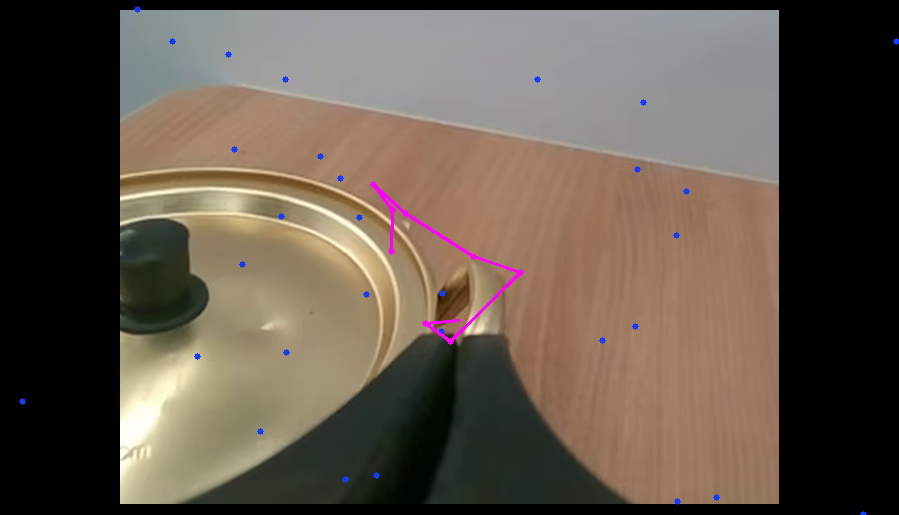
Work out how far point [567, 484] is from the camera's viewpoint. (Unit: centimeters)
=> 7.1 cm
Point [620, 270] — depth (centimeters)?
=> 38.0 cm
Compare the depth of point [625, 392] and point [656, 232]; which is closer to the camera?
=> Point [625, 392]
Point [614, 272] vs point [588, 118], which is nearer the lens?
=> Point [614, 272]
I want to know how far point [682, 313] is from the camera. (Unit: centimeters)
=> 35.3 cm
